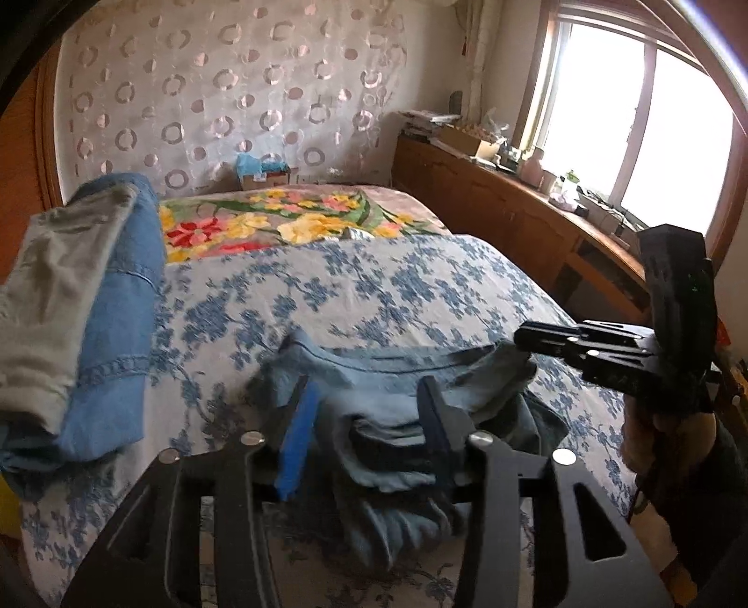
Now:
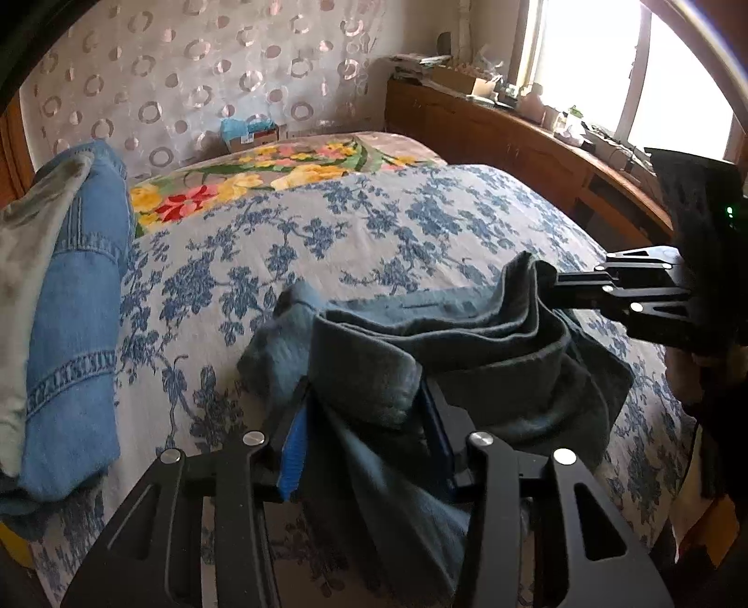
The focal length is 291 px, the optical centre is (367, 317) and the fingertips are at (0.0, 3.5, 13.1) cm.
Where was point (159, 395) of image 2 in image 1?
[177, 399]
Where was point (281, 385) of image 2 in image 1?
[279, 400]
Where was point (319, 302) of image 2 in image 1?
[312, 346]
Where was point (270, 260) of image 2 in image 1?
[275, 307]
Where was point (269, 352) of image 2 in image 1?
[272, 377]
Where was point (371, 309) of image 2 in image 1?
[350, 357]
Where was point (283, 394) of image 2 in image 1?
[280, 405]
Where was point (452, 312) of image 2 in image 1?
[414, 364]
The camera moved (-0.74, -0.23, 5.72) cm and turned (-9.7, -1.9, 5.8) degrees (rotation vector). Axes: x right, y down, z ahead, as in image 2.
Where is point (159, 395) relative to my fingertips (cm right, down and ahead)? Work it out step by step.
In image 1: (177, 399)
Lens distortion: too large to triangulate
Depth by eye: about 13.9 cm
Right of the camera: about -12.7 cm
Down from the camera: about 4.8 cm
Offset = (right, down, depth) - fingertips = (-12.7, 4.8, 13.9) - (0.0, 3.5, 13.1) = (-12.7, 1.3, 0.8) cm
If I closed now, would that point be between the fingertips? no
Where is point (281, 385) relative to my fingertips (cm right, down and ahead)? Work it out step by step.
In image 1: (279, 400)
Lens distortion: too large to triangulate
Depth by eye: about 12.0 cm
Right of the camera: about -3.7 cm
Down from the camera: about 3.0 cm
Offset = (right, down, depth) - fingertips = (-3.7, 3.0, 12.0) - (0.0, 3.5, 13.1) = (-3.7, -0.5, -1.1) cm
If I closed now, would that point be between the fingertips? maybe
